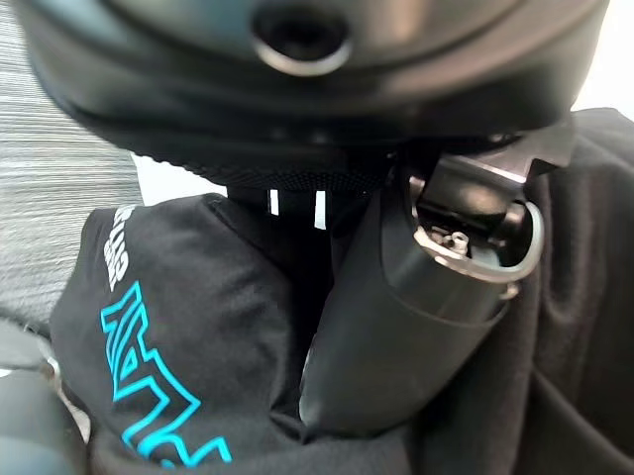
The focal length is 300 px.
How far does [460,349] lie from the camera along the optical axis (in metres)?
0.062

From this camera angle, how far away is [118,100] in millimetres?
49

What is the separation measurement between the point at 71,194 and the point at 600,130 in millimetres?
761

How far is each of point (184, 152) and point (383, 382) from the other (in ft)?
0.216

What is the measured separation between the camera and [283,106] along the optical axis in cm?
4.8

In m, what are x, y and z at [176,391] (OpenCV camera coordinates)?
(-0.052, 0.048, 0.100)

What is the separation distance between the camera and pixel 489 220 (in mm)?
60

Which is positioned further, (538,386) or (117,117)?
(538,386)

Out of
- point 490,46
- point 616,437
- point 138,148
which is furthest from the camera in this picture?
point 616,437

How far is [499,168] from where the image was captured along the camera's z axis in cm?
5.6

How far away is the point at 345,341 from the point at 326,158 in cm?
4.1

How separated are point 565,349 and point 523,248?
4.3cm

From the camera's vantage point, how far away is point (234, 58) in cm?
4.2

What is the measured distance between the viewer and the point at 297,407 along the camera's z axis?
3.41 inches

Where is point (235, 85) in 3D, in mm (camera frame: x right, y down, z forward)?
(-15, -25, 46)

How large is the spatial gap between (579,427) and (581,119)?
0.135m

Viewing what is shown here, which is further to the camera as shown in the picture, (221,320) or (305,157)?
(221,320)

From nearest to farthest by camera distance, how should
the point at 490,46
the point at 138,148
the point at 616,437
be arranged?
1. the point at 490,46
2. the point at 138,148
3. the point at 616,437

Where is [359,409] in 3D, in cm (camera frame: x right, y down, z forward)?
(0.7, 3.9, 7.2)

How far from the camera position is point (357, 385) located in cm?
6.9

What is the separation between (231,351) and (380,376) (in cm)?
5.3

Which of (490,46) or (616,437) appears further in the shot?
(616,437)

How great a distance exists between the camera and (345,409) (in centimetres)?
7.3
